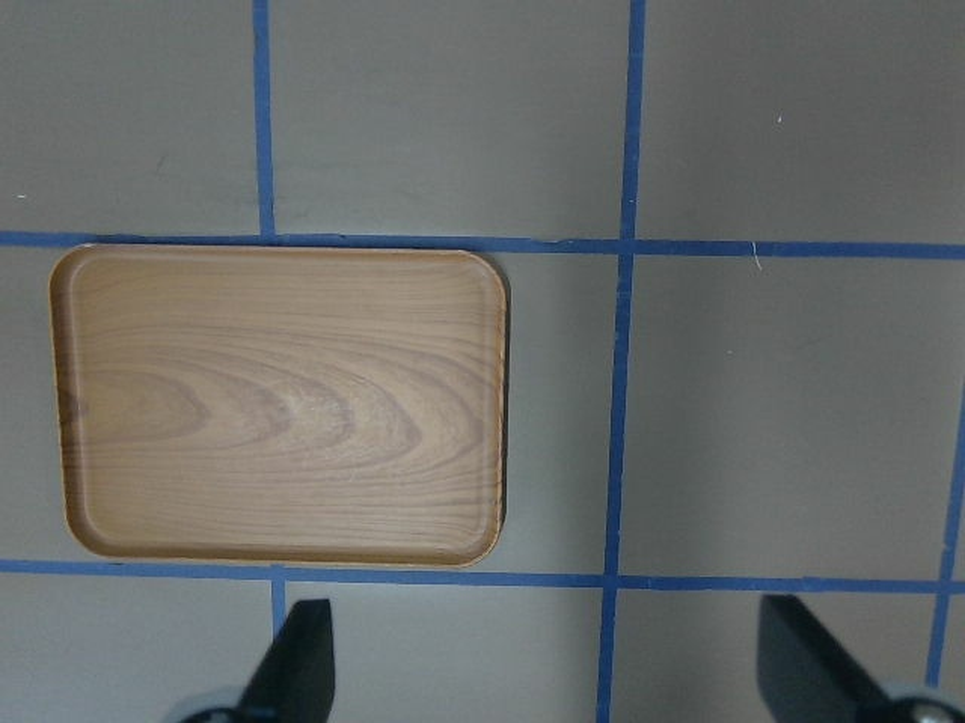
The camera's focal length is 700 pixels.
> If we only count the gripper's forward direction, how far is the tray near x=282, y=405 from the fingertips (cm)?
The approach-axis offset between the TCP and the tray near x=282, y=405 is 33.1 cm.
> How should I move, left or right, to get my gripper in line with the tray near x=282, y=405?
Measured against the claw, the tray near x=282, y=405 lies left.
